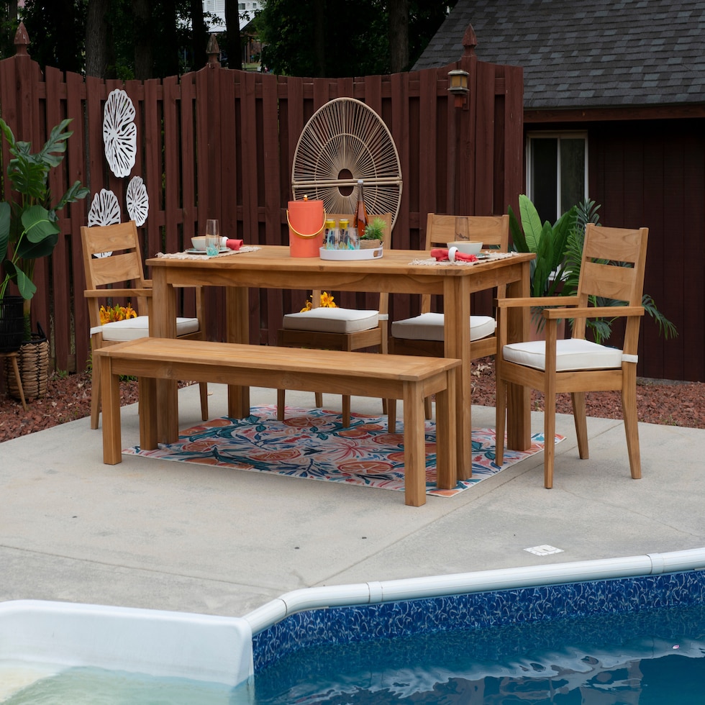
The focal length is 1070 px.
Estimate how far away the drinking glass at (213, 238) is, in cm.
542.6
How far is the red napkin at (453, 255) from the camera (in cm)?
501.2
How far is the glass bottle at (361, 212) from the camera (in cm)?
534.0
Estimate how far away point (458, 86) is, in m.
7.375
